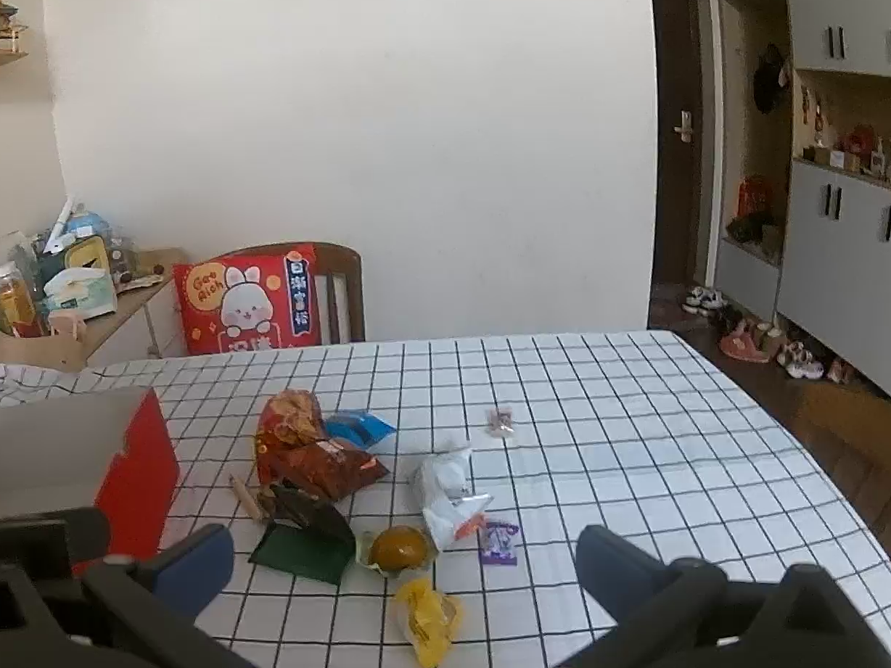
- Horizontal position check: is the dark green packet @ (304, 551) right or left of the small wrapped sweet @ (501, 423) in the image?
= left
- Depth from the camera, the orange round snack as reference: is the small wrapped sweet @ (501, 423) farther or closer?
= farther
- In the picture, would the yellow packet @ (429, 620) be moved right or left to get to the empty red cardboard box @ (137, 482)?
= left
